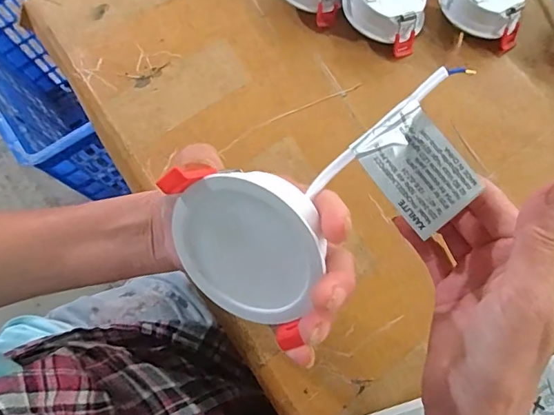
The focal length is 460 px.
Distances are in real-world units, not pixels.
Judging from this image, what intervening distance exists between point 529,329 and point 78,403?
0.879ft

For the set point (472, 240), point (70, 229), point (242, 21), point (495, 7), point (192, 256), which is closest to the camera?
point (192, 256)

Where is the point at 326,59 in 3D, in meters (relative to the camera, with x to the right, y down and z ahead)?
(0.043, -0.127, 0.393)

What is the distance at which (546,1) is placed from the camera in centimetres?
39.3

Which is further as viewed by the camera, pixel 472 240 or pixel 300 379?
pixel 300 379

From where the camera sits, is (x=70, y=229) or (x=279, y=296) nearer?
(x=279, y=296)

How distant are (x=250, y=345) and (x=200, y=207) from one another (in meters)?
0.16

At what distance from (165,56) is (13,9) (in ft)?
2.93

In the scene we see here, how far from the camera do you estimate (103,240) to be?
0.987 ft

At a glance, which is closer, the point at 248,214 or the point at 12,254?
the point at 248,214

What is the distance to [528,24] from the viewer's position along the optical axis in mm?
387

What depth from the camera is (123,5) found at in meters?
0.42

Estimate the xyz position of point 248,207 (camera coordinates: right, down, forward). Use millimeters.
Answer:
(-11, 0, 188)

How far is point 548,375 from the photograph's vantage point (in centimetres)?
30.6

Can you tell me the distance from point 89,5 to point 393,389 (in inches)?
15.88

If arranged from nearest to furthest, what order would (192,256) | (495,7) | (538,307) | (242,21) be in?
(538,307) < (192,256) < (495,7) < (242,21)

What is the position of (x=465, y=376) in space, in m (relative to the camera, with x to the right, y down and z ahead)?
(0.080, 0.072, 0.192)

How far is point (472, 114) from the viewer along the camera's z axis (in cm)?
36.8

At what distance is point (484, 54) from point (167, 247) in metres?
0.30

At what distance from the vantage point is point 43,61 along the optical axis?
1.25 m

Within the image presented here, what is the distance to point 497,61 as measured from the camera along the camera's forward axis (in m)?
0.38

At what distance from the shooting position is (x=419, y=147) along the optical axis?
21.7 centimetres

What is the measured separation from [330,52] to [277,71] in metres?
0.05
